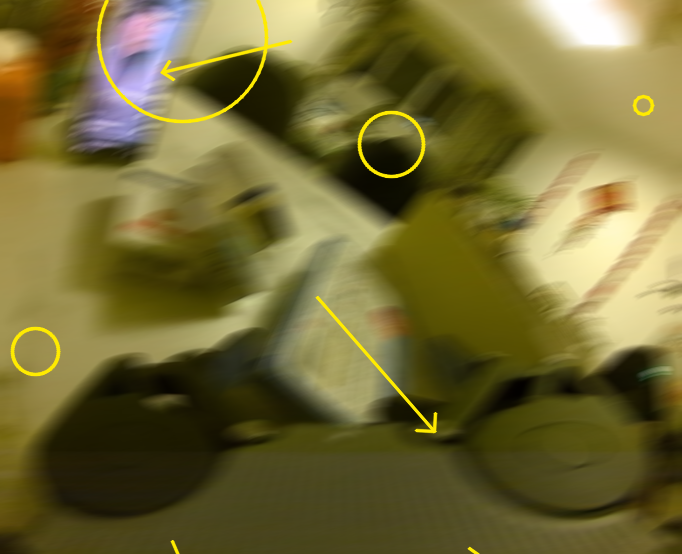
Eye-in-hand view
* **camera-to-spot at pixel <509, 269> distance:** 0.51m
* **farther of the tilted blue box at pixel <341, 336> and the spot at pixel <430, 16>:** the spot at pixel <430, 16>
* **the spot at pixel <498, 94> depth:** 4.15m
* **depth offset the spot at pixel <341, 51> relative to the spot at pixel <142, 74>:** 3.72m
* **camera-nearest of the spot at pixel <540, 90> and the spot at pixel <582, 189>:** the spot at pixel <582, 189>
